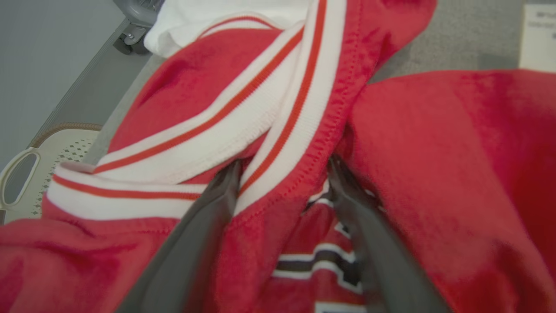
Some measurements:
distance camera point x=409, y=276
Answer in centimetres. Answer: 5.9
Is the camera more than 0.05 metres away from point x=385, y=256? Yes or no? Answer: yes
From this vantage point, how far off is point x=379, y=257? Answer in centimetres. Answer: 6.7
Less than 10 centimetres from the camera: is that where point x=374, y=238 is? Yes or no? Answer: yes
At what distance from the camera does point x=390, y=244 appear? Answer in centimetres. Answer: 6.9
